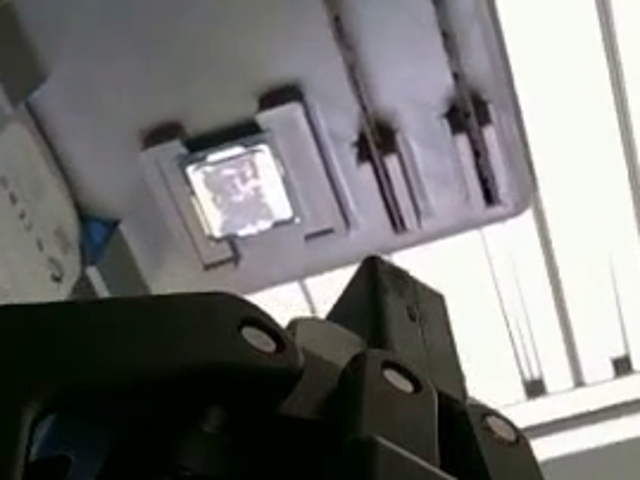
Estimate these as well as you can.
1. Quick one: depth of pixel (x=165, y=371)?
9.8 cm
2. Quick one: depth of pixel (x=515, y=243)?
38.6 cm
3. Quick one: depth of pixel (x=70, y=150)?
36.9 cm
4. Quick one: depth of pixel (x=441, y=400)?
12.7 cm
5. Quick one: depth of pixel (x=346, y=1)?
34.0 cm
